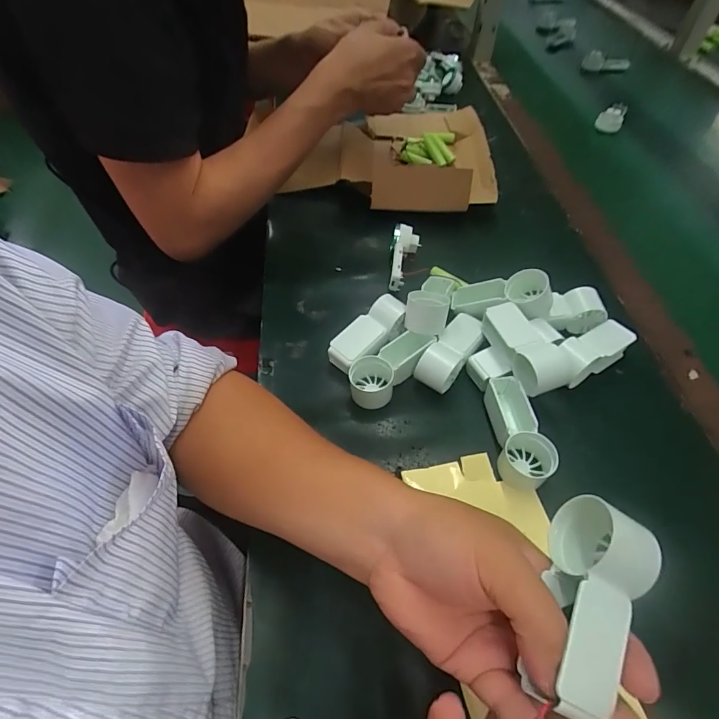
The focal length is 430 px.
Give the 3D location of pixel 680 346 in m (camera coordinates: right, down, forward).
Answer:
(0.331, -0.014, 0.439)

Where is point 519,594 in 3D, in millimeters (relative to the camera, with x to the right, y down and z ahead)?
(69, 101, 183)

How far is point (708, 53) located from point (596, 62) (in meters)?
0.249

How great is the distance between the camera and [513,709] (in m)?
0.187

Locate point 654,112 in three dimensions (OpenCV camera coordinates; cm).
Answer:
(68.4, -57.3, 98.7)

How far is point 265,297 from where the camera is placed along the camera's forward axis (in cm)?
48.6

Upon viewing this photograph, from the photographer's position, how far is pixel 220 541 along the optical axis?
1.503 feet

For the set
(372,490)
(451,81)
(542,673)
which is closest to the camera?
(542,673)

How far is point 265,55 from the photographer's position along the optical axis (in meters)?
0.661

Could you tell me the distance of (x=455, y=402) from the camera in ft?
1.333

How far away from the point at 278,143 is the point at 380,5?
610 millimetres

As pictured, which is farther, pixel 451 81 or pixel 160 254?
pixel 451 81

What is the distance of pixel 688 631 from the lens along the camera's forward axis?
32.6cm

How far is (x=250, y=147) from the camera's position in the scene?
0.475 meters

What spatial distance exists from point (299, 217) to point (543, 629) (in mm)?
529

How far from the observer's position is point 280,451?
290 mm

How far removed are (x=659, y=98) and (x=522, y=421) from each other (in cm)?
103.5

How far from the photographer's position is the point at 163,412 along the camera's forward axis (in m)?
0.268

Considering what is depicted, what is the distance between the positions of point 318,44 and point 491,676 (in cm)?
68.1

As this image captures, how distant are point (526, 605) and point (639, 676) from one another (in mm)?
58

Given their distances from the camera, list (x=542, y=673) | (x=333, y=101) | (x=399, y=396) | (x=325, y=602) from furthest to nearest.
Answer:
(x=333, y=101) → (x=399, y=396) → (x=325, y=602) → (x=542, y=673)

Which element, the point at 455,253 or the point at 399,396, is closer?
the point at 399,396

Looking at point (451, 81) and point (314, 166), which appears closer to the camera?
point (314, 166)
